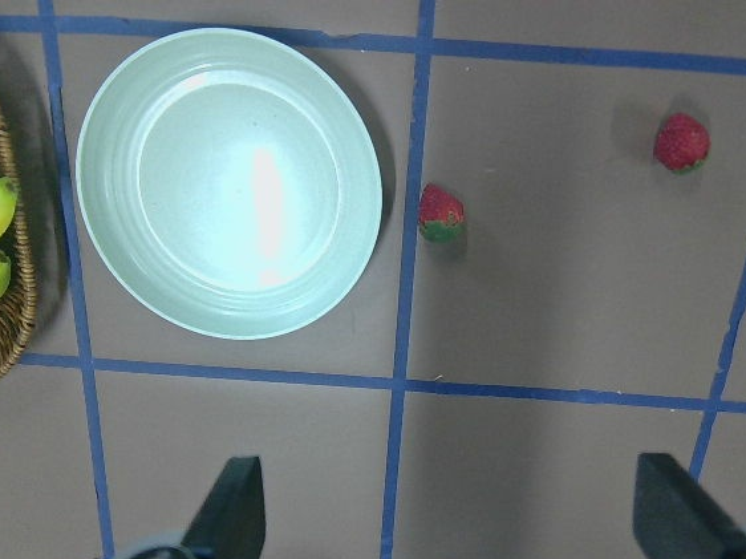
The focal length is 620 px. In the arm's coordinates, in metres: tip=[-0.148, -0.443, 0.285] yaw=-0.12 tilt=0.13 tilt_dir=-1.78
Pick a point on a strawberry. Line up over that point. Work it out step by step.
Strawberry: at (682, 142)
Going straight down, the gripper lands at: (434, 244)
Offset right in the picture ~ 0.150 m
Offset up in the picture ~ 0.063 m
Picture right, in the arm's axes = (cos(yaw), sin(yaw)) = (cos(-0.12), sin(-0.12)) = (0.993, -0.120)
Picture up, in the arm's axes = (-sin(yaw), cos(yaw)) = (0.120, 0.993)
Move = offset right * picture right + offset up * picture up = 0.150 * (0.993, -0.120) + 0.063 * (0.120, 0.993) = (0.157, 0.045) m
Goal = tip + move = (-0.148, -0.443) + (0.157, 0.045) = (0.009, -0.398) m
Distance to move = sqrt(0.157**2 + 0.045**2) = 0.163 m
Lined up to begin with (within 0.02 m)? 0.163 >= 0.02, so no
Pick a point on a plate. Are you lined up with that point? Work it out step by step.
Plate: at (228, 179)
Going straight down, the gripper lands at: (434, 244)
Offset right in the picture ~ -0.136 m
Offset up in the picture ~ 0.042 m
Picture right, in the arm's axes = (cos(yaw), sin(yaw)) = (cos(-0.12), sin(-0.12)) = (0.993, -0.120)
Picture up, in the arm's axes = (-sin(yaw), cos(yaw)) = (0.120, 0.993)
Move = offset right * picture right + offset up * picture up = -0.136 * (0.993, -0.120) + 0.042 * (0.120, 0.993) = (-0.130, 0.058) m
Goal = tip + move = (-0.148, -0.443) + (-0.130, 0.058) = (-0.278, -0.385) m
Distance to move = sqrt((-0.130)**2 + 0.058**2) = 0.142 m
Lined up (within 0.02 m)? 0.142 >= 0.02, so no
